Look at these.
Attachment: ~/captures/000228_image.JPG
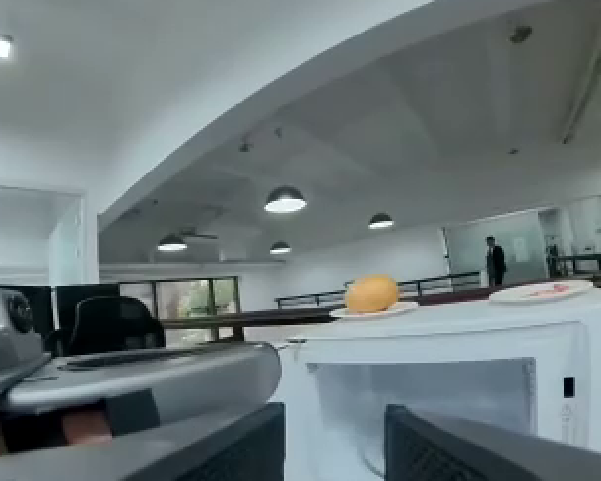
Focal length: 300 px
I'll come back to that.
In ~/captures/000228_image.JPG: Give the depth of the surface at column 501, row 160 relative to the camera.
4.44 m, roughly.
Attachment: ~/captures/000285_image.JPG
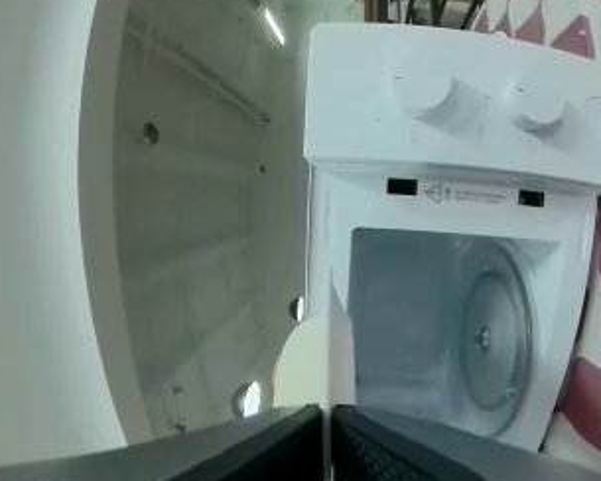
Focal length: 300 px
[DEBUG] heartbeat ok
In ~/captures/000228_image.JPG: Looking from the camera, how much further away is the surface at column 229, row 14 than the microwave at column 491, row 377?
Depth difference is 1.34 m.
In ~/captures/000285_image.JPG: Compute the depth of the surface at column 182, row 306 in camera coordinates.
Roughly 3.58 m.
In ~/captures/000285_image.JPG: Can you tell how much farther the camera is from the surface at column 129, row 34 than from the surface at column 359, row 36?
Just about 2.18 m.
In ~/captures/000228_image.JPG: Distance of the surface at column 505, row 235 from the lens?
Estimated at 4.59 m.
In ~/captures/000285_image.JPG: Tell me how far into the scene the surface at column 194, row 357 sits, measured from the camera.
Roughly 3.66 m from the viewpoint.
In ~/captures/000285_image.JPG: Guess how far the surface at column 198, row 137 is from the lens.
3.71 m or so.
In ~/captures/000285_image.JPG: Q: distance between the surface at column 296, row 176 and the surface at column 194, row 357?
roughly 3.49 m
